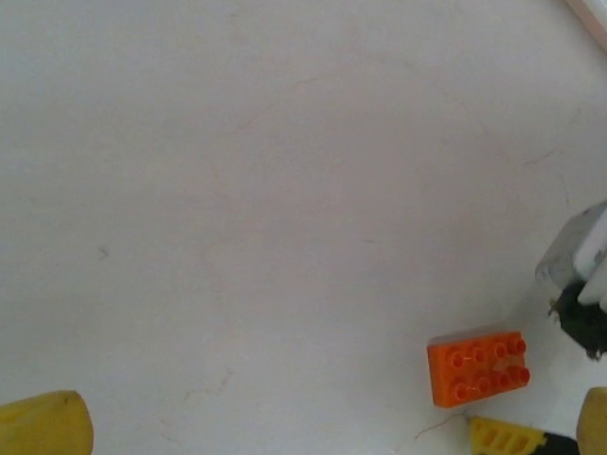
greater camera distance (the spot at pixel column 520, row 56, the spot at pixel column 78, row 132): The spot at pixel column 520, row 56.
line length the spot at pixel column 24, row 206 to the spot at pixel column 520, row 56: 316 millimetres.
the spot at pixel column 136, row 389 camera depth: 194 millimetres.
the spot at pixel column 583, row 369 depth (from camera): 312 millimetres.
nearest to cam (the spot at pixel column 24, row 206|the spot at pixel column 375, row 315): The spot at pixel column 24, row 206.
